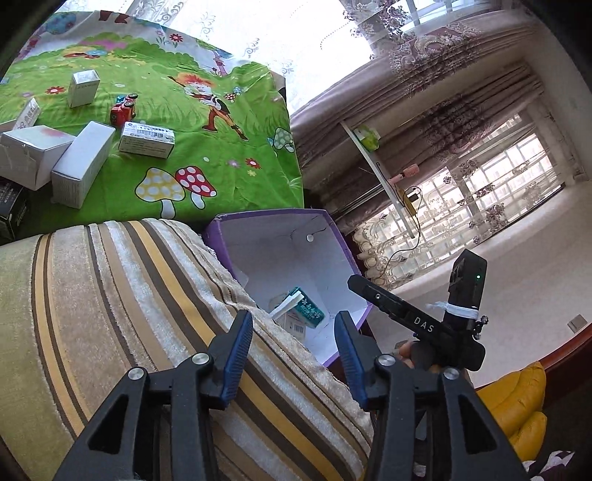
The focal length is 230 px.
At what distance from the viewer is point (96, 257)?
0.345 ft

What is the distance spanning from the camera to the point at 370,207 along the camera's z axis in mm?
1660

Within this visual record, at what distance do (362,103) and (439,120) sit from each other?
2.575 ft

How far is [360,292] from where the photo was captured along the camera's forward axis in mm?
223

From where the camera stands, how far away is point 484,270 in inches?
6.56

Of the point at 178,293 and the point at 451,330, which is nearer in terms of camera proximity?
the point at 178,293

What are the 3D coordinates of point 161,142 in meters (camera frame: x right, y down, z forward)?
(-0.160, -0.139, 0.222)

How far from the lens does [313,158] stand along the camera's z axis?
4.343 feet

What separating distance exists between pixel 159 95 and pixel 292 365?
0.456 meters

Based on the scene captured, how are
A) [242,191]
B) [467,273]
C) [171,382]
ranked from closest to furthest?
[171,382] < [467,273] < [242,191]

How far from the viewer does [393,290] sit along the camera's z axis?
5.627 feet

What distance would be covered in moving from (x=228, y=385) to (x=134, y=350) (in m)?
0.056

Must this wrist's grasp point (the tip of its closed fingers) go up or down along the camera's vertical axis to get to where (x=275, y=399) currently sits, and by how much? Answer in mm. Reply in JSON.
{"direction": "down", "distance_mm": 46}

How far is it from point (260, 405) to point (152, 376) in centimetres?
6.2

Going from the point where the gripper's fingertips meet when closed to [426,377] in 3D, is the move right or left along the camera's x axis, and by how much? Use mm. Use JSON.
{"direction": "right", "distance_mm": 48}

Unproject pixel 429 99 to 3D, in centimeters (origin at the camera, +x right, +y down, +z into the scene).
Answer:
(89.4, -101.7, 101.8)

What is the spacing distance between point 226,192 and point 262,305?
208mm

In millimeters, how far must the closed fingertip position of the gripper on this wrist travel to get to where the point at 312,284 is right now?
415

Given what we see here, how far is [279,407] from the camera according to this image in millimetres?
107

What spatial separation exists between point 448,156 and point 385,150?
484 mm

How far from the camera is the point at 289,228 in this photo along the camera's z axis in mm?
504

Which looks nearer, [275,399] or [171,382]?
[171,382]

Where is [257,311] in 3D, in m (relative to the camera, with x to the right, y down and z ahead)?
(-0.026, 0.043, 0.171)

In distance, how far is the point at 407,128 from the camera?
1.303 metres

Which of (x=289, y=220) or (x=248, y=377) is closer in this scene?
(x=248, y=377)

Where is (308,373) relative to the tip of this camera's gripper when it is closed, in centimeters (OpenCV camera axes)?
(1.2, 4.7, 1.3)

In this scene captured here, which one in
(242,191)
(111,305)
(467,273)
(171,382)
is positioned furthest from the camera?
(242,191)
